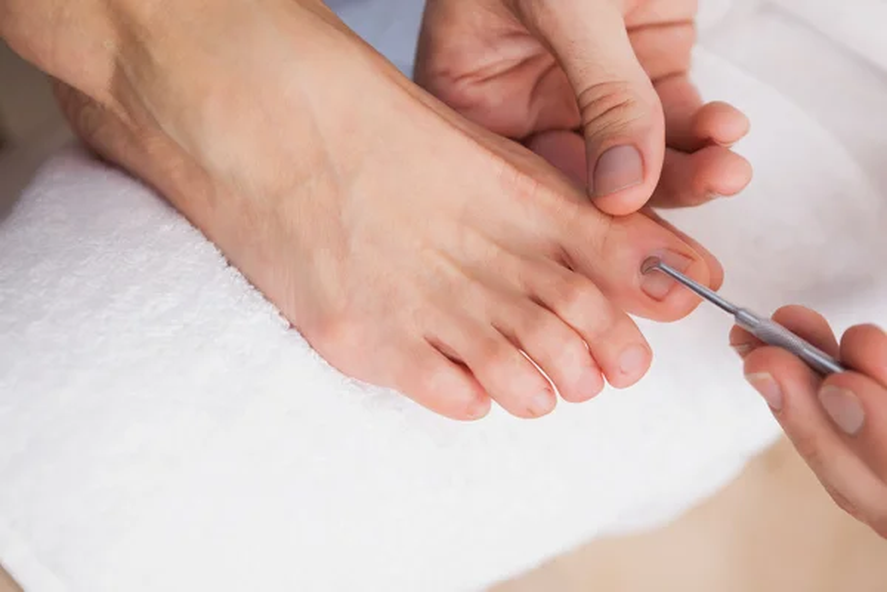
Operator: I want to know how far the stainless steel tool at (754, 321) is from the camera. [meters] Digits only.
Robot: 0.369
Operator: Compute the depth of point (343, 219) in camera coordinates. [meters] Digits only.
Robot: 0.445
Operator: how about point (871, 422), is it farther than 0.22 m from the camera
Robot: yes
Operator: Guess how far point (232, 292) is from the lens. [meters] Digits only.
Robot: 0.421
Operator: Estimate the camera's range to point (312, 104). [meters] Digits only.
Robot: 0.437
Operator: Point (871, 422) from the stainless steel tool at (754, 321), distance, in meters? Digits only.
Robot: 0.042
